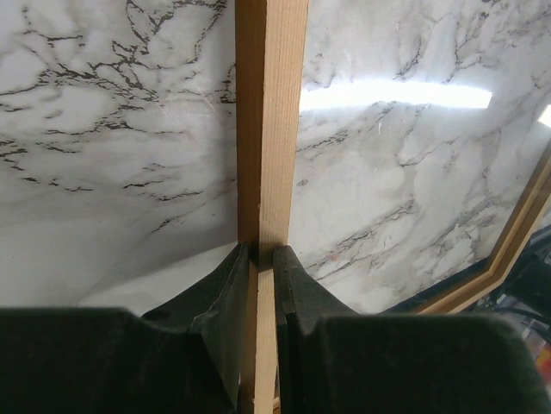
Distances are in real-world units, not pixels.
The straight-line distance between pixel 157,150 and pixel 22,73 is 42 mm.
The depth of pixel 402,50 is 155 mm.
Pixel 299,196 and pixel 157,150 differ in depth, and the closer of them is pixel 157,150.
